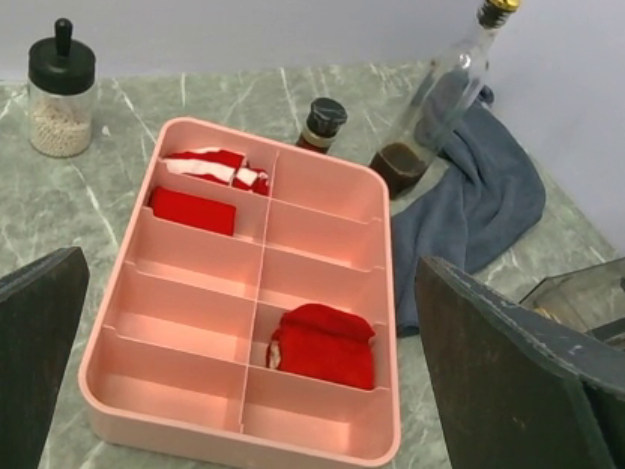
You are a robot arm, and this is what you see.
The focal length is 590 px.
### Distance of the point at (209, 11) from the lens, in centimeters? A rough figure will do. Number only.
70

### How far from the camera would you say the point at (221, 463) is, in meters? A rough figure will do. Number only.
0.47

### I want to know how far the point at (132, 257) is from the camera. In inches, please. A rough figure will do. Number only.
20

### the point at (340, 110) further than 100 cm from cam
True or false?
false

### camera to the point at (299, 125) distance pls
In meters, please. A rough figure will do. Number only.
0.76

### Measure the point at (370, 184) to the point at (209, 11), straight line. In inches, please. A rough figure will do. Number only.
12

